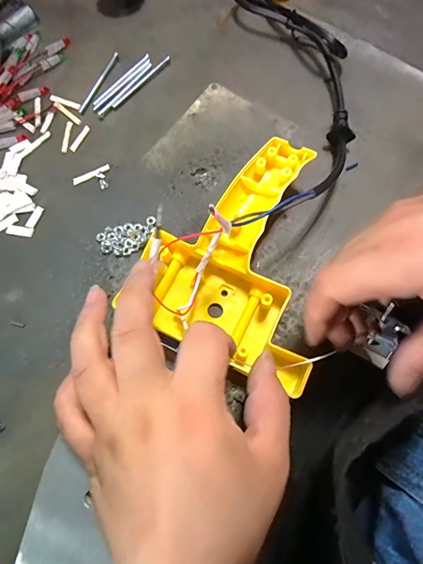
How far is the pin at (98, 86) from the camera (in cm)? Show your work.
Edge pixels: (118, 53), (79, 114)
Physical size ≈ 6.5 cm
Size in the image = √((118 − 79)² + (114 − 53)²) = 72 px
Focal length ≈ 360 px
Distance = focal length × physical size / size in the image = 360 × 6.5 / 72 = 32.5 cm
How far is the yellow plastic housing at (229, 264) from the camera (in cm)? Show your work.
Edge pixels: (295, 147), (288, 396)
Physical size ≈ 16.1 cm
Size in the image = √((295 − 288)² + (396 − 147)²) = 249 px
Distance = focal length × physical size / size in the image = 360 × 16.1 / 249 = 23.3 cm
